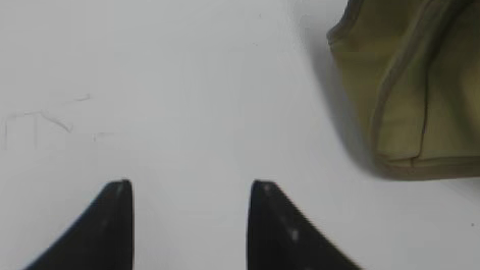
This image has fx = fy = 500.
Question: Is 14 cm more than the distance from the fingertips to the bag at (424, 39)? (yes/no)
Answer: No

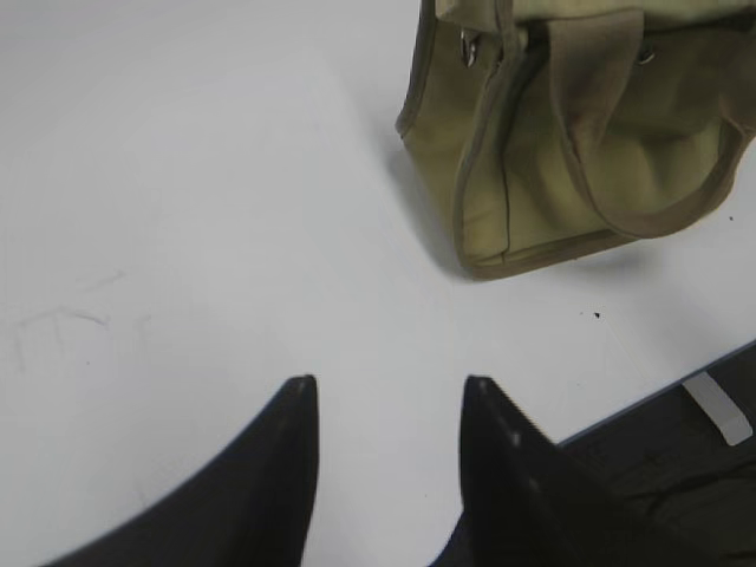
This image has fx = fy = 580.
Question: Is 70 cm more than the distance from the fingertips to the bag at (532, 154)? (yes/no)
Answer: Yes

